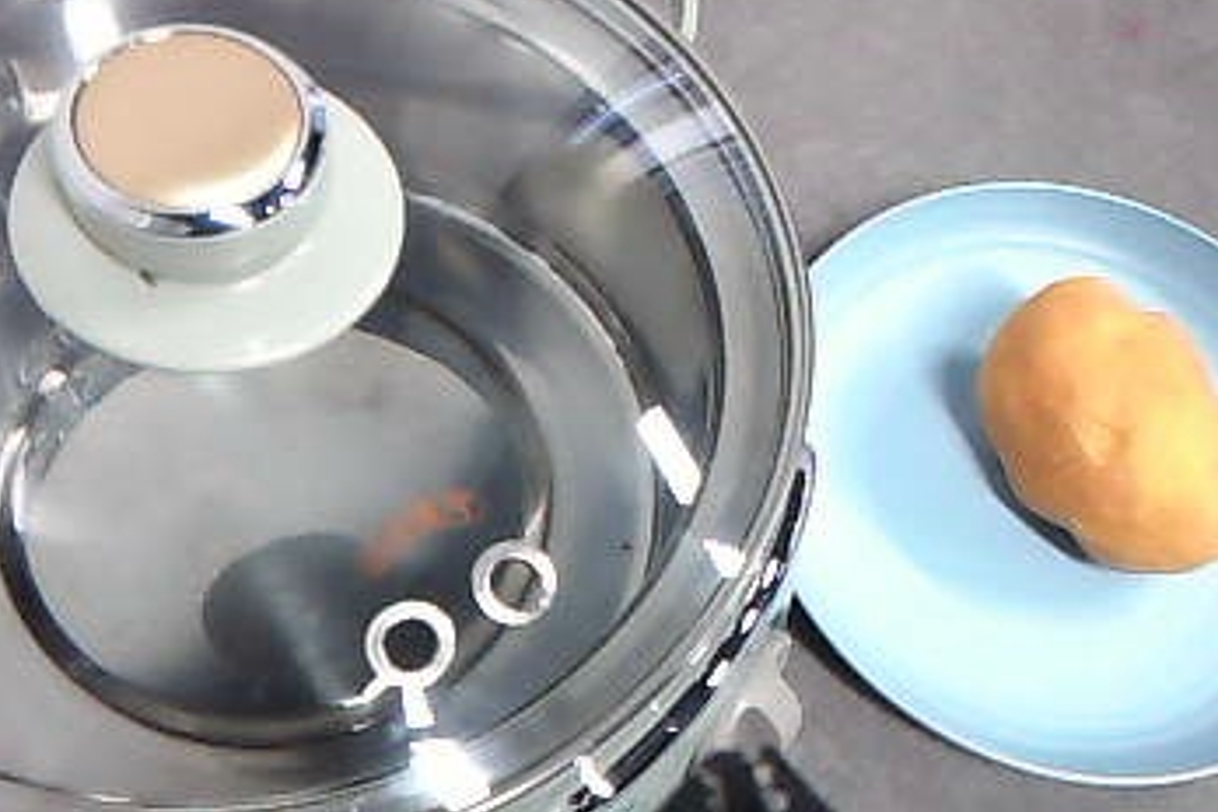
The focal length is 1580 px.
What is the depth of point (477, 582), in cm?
29.8
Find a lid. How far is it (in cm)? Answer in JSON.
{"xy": [208, 365], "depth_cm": 29.6}
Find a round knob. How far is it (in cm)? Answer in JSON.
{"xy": [194, 127], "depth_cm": 28.3}
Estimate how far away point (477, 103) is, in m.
0.40
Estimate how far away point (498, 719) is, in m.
0.31
